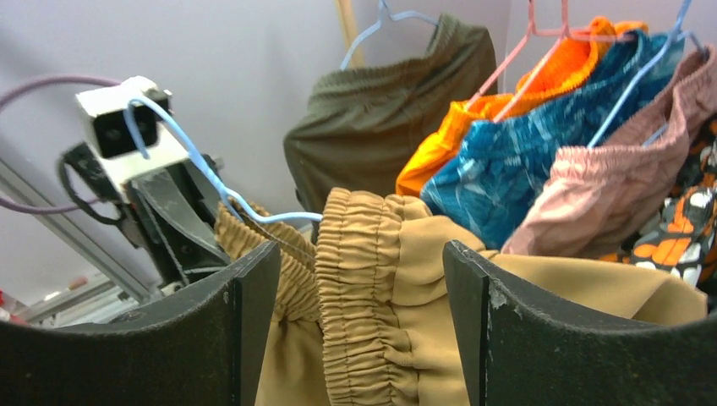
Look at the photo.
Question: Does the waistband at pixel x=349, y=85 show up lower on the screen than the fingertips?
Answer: no

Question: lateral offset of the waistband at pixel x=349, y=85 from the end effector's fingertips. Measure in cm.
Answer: left 2.0 centimetres

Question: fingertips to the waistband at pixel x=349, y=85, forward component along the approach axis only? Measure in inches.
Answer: ~14.2 inches

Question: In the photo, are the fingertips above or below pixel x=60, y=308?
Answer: above

